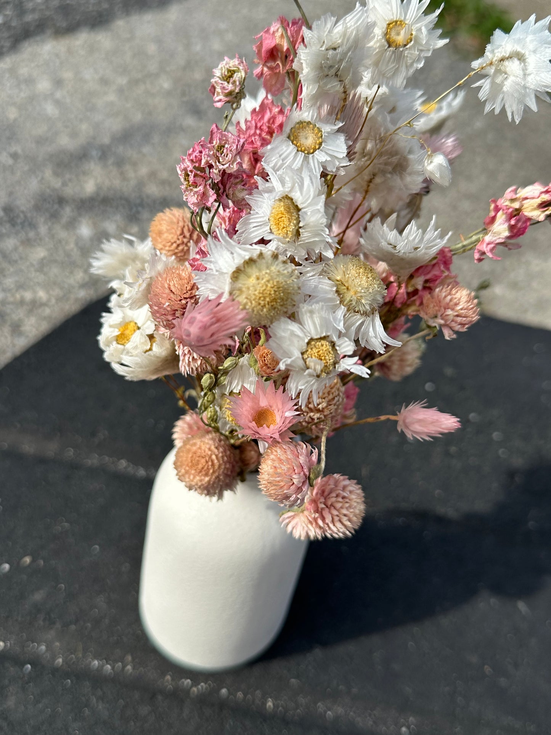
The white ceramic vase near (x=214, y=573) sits 16 inches from the camera.
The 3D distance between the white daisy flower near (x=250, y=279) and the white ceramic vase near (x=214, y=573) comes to 7 inches.
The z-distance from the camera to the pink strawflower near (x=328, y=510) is 13 inches.
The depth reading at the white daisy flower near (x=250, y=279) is 11 inches.
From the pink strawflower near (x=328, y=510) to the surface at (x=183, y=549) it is 5 inches.
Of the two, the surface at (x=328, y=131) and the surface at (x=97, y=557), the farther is the surface at (x=97, y=557).
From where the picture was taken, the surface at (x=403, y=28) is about 12 inches away.
